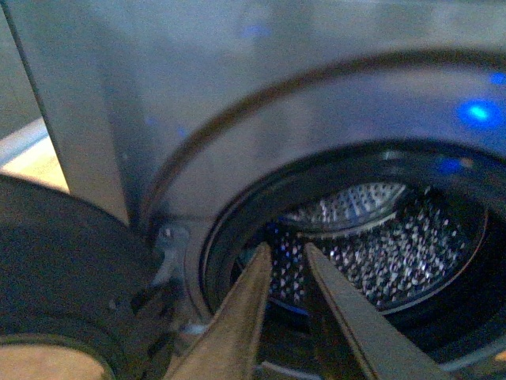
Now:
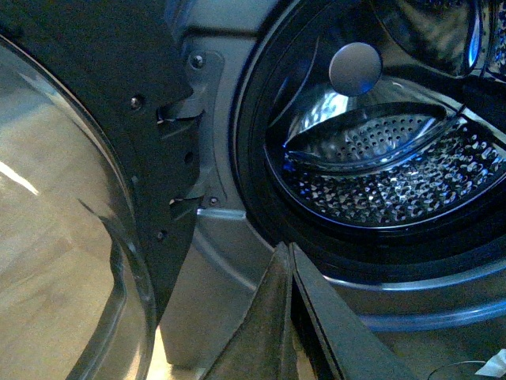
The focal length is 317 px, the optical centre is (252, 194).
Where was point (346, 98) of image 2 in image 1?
hidden
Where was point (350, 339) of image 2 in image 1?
on the gripper
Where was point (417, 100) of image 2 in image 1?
hidden
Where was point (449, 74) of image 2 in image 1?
hidden
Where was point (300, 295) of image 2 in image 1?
on the gripper
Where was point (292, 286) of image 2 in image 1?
on the gripper
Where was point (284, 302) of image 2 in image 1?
on the gripper
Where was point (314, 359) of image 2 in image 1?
on the gripper
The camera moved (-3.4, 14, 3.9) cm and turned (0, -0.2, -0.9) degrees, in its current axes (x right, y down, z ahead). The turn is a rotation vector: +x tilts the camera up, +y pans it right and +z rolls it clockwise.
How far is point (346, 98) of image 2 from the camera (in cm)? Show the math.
Same point in image 1: hidden, so can't triangulate
Depth ≈ 71.6 cm
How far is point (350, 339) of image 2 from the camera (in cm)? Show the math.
Same point in image 1: it moves with the camera, so can't triangulate
Depth ≈ 6.3 cm
